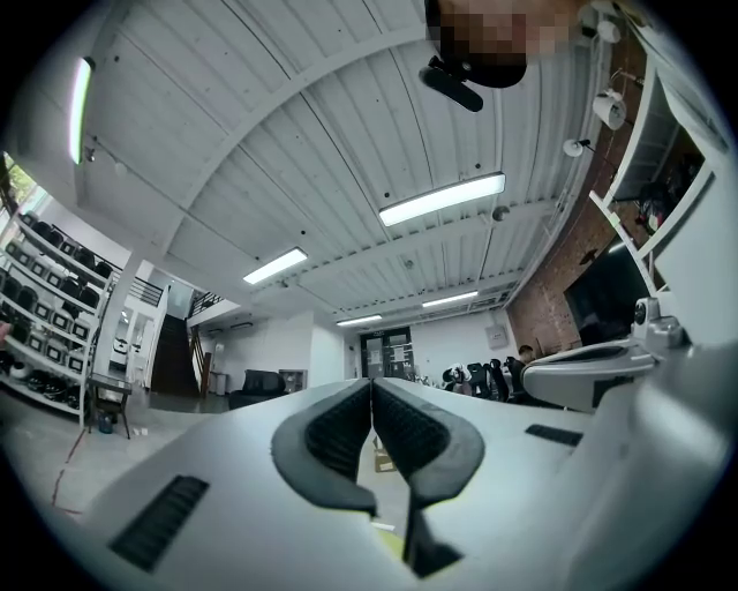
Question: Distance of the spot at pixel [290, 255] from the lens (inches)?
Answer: 71.9

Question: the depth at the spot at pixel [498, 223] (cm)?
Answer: 189.1

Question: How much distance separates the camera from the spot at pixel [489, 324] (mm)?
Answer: 4469

